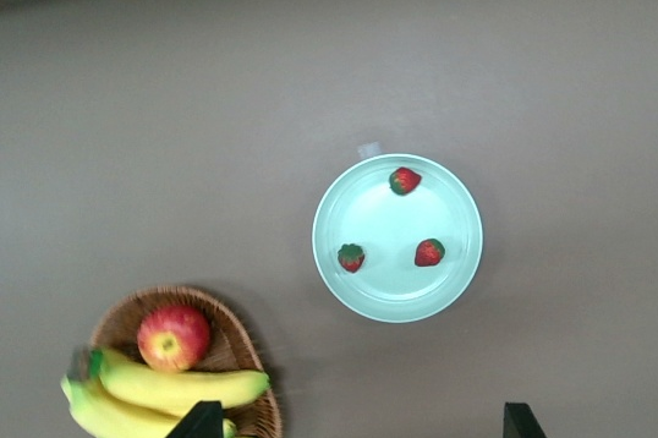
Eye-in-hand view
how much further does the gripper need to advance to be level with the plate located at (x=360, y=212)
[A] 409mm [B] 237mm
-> A
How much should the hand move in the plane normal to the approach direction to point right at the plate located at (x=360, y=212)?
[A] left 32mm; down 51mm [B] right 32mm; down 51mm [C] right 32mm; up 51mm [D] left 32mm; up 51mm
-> D
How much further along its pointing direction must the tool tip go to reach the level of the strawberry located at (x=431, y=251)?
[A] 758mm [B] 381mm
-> B
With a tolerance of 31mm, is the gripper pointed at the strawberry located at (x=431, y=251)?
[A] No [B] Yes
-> A
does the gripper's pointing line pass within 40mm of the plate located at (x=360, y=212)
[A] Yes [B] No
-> B
